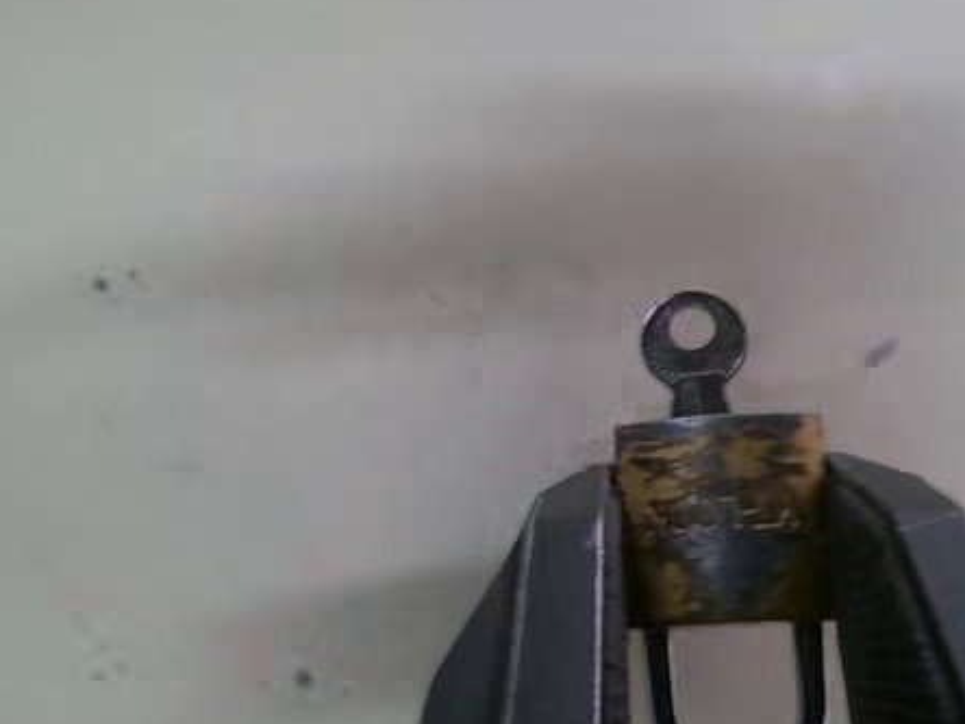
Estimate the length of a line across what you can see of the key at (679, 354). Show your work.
Real span: about 1.3 cm
Opposite edges: (642, 354), (744, 354)
Span in the image = 744 - 642 = 102 px
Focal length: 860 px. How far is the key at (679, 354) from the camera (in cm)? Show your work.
Depth = focal length * real span / span in the image = 860 * 1.3 / 102 = 11.0 cm
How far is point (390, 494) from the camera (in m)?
0.11
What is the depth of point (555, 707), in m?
0.06
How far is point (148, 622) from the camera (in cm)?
9.9
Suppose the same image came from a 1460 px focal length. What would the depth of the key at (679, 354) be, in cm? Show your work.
Depth = focal length * real span / span in the image = 1460 * 1.3 / 102 = 18.6 cm
